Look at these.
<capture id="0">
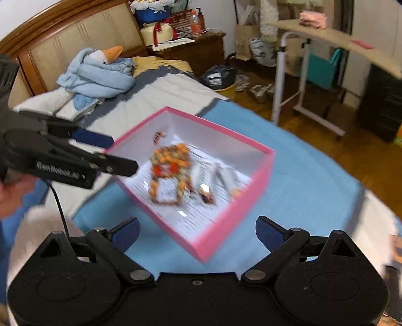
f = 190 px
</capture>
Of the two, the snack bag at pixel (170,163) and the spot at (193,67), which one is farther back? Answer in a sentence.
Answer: The farther one is the spot at (193,67).
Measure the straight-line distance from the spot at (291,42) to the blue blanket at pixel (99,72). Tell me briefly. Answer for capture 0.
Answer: approx 1202 millimeters
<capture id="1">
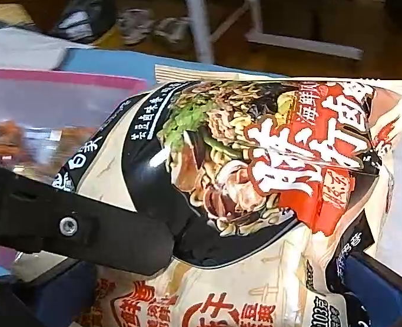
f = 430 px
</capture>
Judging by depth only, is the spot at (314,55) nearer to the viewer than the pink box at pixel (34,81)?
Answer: Nope.
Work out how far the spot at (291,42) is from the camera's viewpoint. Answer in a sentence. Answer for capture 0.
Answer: I'd say 1060 millimeters.
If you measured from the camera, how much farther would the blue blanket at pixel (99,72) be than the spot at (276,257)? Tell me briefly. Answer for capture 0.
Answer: Estimated 621 millimeters.
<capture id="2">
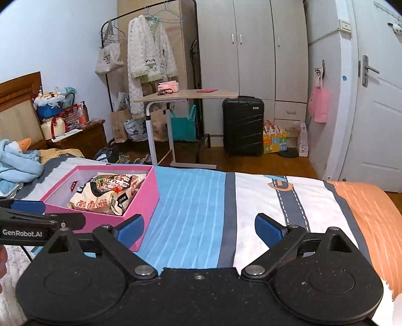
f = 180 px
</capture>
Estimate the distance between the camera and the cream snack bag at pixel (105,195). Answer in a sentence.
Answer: Its depth is about 355 millimeters.
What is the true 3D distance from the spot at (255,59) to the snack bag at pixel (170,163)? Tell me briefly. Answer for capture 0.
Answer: Roughly 1441 millimeters in a straight line.
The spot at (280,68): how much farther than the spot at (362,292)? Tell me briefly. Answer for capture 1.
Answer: Something like 1250 millimeters.
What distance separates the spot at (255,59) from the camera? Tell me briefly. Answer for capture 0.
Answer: Around 1428 millimeters.
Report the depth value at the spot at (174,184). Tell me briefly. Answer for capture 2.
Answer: Roughly 596 millimeters.
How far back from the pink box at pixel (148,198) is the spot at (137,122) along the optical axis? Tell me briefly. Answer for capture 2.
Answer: Roughly 1221 millimeters farther from the camera.
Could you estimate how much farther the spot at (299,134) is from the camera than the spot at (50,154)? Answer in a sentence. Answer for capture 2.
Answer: The spot at (299,134) is 726 millimeters farther back.
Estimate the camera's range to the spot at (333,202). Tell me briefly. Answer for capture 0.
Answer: Looks like 342 millimeters.
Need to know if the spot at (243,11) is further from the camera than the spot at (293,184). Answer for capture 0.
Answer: Yep.
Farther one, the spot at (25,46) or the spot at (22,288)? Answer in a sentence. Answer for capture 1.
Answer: I'd go with the spot at (25,46).
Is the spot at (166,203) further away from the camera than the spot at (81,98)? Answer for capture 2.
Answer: Nope.
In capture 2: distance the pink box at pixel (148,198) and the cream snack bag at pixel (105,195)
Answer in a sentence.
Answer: It comes to 121 millimeters.
